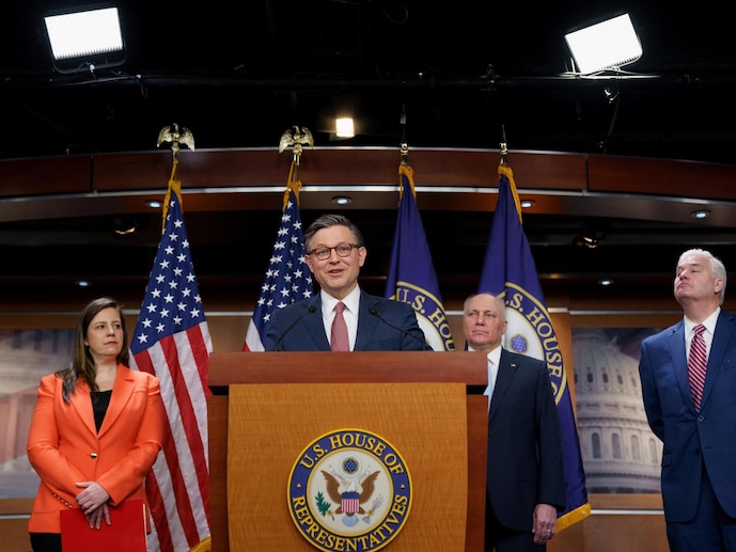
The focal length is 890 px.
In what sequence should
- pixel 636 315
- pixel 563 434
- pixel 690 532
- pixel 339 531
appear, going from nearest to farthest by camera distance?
pixel 339 531 < pixel 690 532 < pixel 563 434 < pixel 636 315

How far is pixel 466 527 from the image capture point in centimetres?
195

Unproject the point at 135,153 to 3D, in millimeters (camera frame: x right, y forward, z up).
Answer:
(-1290, 4960, 680)

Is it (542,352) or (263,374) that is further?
(542,352)

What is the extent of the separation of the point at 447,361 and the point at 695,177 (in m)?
3.41

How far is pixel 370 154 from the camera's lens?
4.90 m

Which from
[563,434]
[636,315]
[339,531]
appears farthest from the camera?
[636,315]

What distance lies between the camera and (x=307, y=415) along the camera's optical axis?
1937 mm

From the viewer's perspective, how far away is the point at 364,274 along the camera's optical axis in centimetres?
605

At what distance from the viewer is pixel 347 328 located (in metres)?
2.66

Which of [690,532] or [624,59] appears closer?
[690,532]

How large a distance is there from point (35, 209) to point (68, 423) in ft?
6.35

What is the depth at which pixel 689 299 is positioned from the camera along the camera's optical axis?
3526 mm

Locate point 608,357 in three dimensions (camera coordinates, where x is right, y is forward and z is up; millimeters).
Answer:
(1654, 6144, -559)

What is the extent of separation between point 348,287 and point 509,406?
116 cm

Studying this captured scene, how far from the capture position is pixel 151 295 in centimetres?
454

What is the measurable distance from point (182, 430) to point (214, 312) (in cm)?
195

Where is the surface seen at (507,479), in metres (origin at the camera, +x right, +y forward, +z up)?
(0.53, 3.41, -0.78)

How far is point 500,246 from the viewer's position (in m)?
4.69

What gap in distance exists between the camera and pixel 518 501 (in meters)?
3.38

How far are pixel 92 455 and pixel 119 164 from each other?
6.40 ft

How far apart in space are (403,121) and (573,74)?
962 millimetres

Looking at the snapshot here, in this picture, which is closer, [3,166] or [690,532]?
[690,532]
